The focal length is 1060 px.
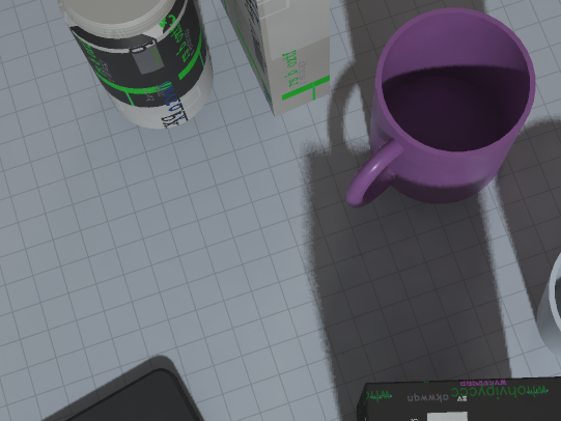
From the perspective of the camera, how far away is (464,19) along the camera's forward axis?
22.79 inches

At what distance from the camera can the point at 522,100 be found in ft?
1.92

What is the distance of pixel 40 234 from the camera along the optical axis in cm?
65.4

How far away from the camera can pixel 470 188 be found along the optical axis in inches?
24.50

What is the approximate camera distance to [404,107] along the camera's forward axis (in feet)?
2.16

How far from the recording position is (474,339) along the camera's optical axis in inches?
24.65

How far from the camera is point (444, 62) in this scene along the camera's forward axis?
64.1cm

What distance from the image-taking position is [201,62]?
61.8 centimetres

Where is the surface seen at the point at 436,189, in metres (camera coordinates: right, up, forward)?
(0.090, 0.012, 0.615)

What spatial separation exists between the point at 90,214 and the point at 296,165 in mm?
130

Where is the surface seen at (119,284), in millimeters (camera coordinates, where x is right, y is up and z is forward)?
(-97, -45, 644)

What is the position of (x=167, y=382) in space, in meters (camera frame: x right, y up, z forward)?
(-0.065, -0.099, 0.616)

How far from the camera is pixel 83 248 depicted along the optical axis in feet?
2.13

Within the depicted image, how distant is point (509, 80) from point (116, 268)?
25.8cm
